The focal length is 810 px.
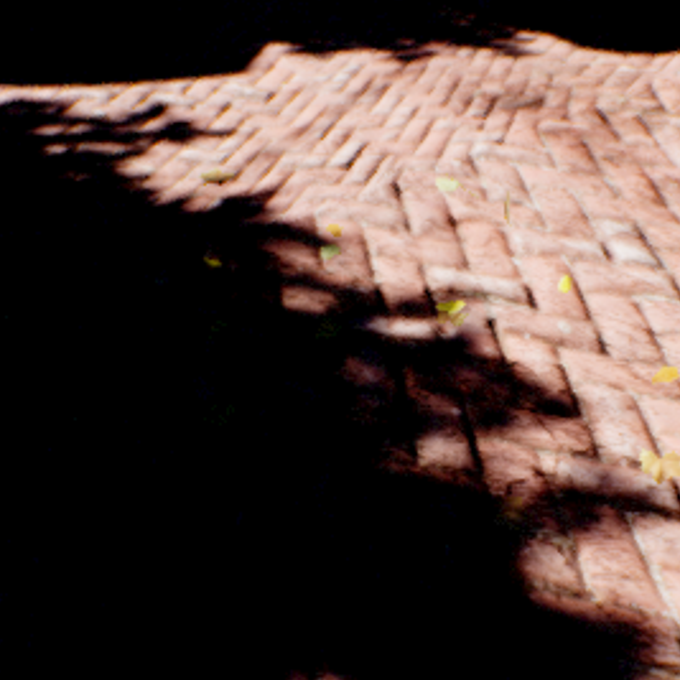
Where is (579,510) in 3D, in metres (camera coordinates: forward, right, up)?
(2.31, 0.71, -0.50)

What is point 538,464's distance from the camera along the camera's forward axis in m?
2.45

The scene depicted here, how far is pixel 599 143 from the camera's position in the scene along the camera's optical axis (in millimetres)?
3844

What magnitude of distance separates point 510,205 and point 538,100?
1090 mm

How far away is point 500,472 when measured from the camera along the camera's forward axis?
2438 millimetres

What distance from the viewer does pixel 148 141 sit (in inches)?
178

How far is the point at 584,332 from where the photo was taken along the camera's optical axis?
2870mm

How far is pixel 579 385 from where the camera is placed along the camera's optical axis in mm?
2677

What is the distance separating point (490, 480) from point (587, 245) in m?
1.29

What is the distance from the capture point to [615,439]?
2491 mm

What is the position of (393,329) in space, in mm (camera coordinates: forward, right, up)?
(2968, 214, 32)

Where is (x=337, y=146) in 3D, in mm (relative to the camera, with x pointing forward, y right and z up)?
(4157, 19, 960)

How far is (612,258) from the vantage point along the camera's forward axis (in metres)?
3.18

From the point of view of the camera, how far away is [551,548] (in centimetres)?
222

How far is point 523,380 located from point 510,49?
122 inches
